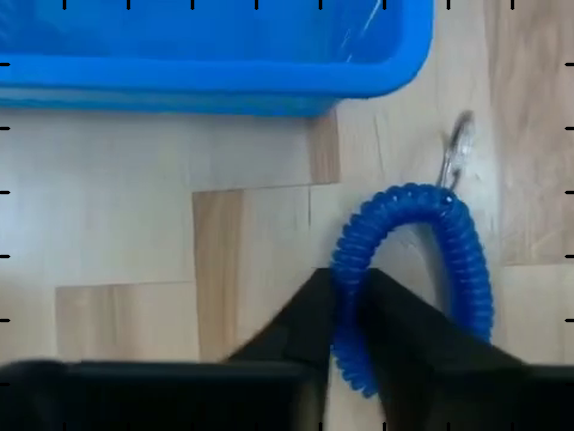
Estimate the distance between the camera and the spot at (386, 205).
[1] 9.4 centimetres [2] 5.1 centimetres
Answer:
[1] 9.4 centimetres
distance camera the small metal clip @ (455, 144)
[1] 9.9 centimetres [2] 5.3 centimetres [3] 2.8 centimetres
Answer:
[1] 9.9 centimetres
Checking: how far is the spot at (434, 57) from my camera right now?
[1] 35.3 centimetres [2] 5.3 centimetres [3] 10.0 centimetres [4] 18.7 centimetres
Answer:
[3] 10.0 centimetres
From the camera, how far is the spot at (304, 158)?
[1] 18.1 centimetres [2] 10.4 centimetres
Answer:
[2] 10.4 centimetres
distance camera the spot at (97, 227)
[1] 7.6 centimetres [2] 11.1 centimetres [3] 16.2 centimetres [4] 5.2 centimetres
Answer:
[2] 11.1 centimetres
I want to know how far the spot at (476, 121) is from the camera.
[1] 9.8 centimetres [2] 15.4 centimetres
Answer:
[1] 9.8 centimetres
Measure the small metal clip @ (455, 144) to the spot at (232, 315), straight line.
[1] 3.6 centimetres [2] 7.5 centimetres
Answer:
[2] 7.5 centimetres
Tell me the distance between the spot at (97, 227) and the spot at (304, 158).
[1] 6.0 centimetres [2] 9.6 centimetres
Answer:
[1] 6.0 centimetres
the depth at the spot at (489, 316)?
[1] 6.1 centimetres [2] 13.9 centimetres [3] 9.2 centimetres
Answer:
[3] 9.2 centimetres
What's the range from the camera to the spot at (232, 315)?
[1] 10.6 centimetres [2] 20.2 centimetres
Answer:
[1] 10.6 centimetres
